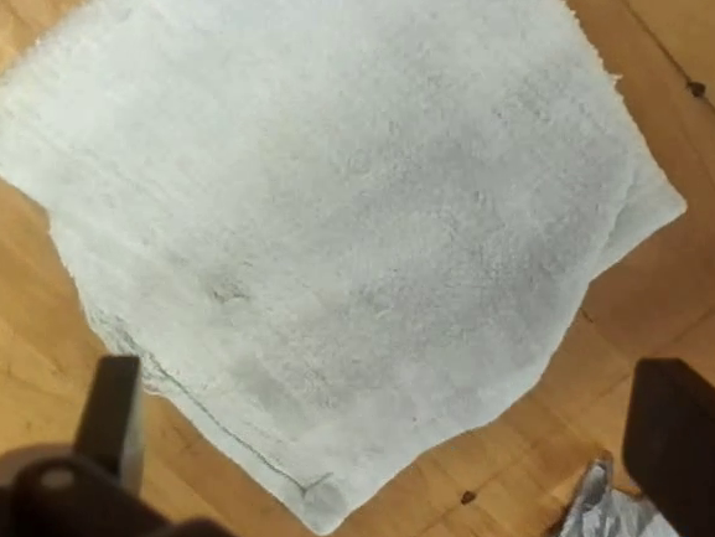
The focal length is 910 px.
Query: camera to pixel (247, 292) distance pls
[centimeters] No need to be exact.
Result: 31 centimeters.
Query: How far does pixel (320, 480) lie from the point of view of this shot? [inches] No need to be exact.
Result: Approximately 13 inches.
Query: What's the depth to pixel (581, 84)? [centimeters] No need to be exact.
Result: The depth is 30 centimeters.
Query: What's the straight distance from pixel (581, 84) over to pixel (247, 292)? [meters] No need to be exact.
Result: That's roughly 0.13 meters.
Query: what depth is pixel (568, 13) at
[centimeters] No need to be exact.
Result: It's about 29 centimeters away.
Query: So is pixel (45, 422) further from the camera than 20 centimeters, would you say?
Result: Yes
